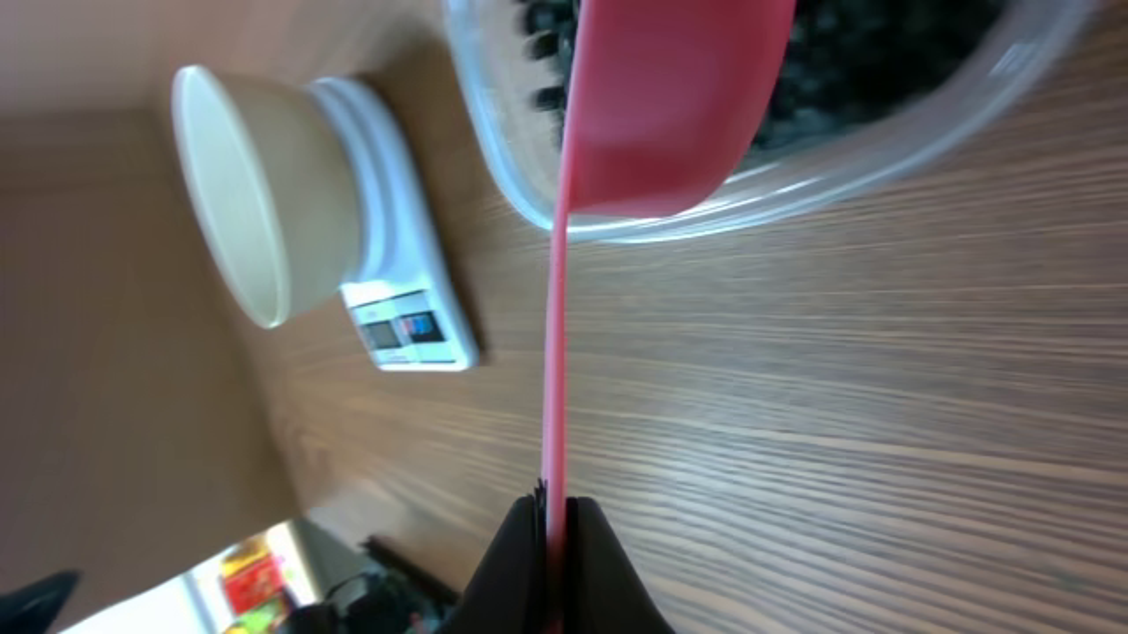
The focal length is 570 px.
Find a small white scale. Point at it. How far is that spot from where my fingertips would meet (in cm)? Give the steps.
Where the fingertips would meet: pixel (556, 525), depth ≈ 9.5 cm
Small white scale: pixel (400, 302), depth ≈ 41.4 cm
Forward = object depth − fingertip depth = 41.4 − 9.5 = 31.9 cm
Right of the fingertips ≈ -11.3 cm
Down from the fingertips ≈ -4.5 cm
Total distance = √(forward² + right² + down²) = √(31.9² + (-11.3)² + (-4.5)²) = 34.1 cm
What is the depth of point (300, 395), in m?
0.825
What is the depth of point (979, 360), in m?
0.176
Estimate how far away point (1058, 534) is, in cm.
17.5
